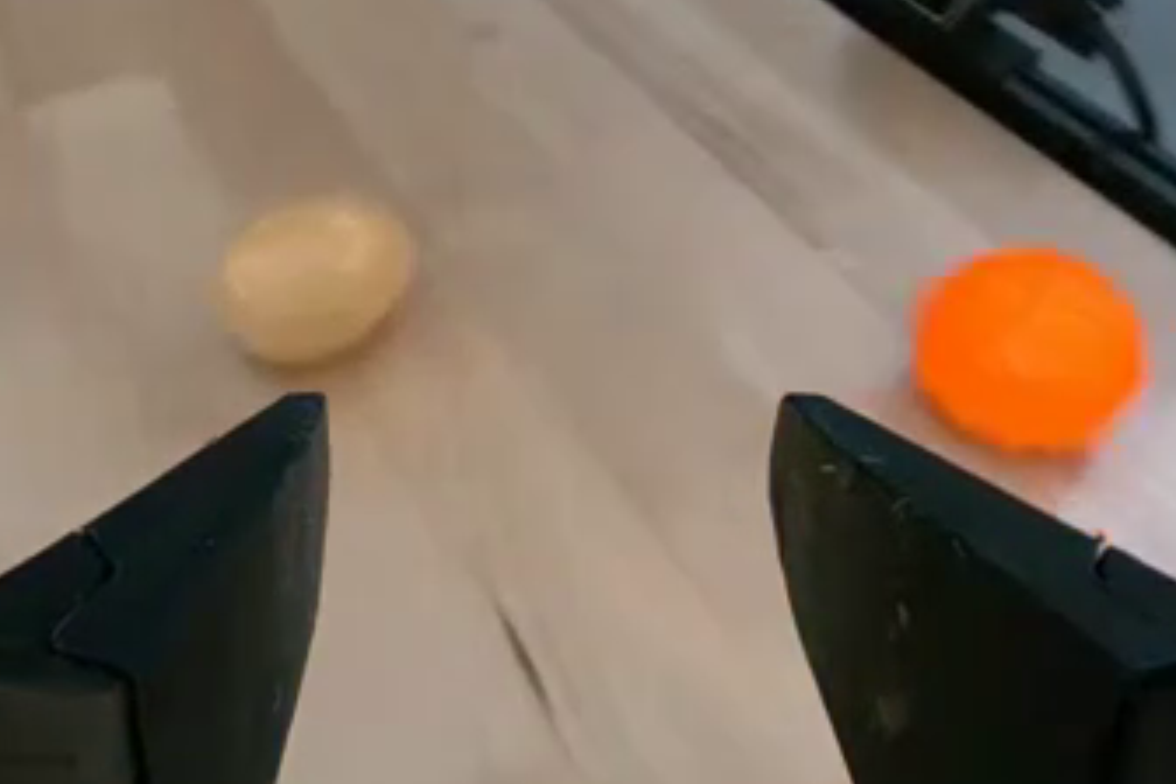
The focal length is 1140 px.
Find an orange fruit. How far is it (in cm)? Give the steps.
Pixel: (1027, 327)
Edge pixels: (1029, 250), (1029, 449)
Size in pixels = 449 - 250 = 199 px
Physical size ~ 4.8 cm
Depth = focal length * physical size / size in pixels = 1140 * 4.8 / 199 = 27.5 cm
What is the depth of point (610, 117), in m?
0.378
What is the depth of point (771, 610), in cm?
25.3
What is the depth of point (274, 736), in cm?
8.7
